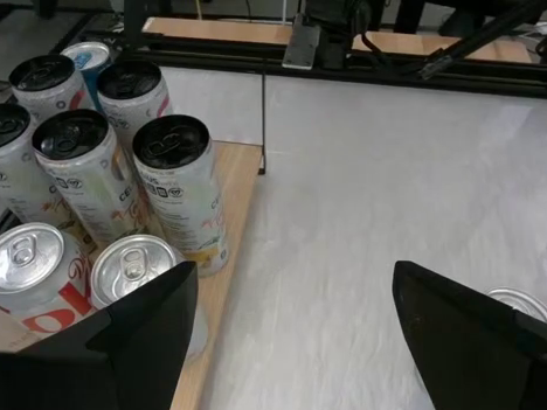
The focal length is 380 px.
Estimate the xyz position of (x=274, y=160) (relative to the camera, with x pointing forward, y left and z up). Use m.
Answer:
(0.530, 0.000, 0.062)

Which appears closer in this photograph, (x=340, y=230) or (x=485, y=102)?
(x=340, y=230)

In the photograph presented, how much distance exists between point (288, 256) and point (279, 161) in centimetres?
15.3

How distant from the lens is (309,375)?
35.5cm

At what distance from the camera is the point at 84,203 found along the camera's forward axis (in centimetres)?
28.5

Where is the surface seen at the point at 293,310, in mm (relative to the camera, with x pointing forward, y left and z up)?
(395, -21, -110)

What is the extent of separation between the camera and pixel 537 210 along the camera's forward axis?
47.9 centimetres

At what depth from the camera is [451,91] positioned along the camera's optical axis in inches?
24.83

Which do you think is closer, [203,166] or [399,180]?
[203,166]

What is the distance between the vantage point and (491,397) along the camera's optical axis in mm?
68

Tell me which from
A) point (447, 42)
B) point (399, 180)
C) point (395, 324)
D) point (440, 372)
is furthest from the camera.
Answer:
point (447, 42)

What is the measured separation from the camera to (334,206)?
1.581 ft

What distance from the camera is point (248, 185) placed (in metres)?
0.442

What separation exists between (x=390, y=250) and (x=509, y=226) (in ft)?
0.501

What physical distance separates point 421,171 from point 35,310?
0.468 metres

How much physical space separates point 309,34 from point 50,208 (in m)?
0.561

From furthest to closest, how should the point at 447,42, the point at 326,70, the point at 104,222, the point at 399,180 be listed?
the point at 447,42 > the point at 326,70 > the point at 399,180 > the point at 104,222

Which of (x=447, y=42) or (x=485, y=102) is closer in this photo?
(x=485, y=102)

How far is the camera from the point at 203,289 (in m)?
0.358

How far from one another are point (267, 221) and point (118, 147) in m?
0.224

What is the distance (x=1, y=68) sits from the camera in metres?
2.189

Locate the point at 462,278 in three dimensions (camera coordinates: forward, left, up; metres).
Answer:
(0.420, -0.207, -0.081)

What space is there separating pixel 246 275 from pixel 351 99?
35.1 centimetres
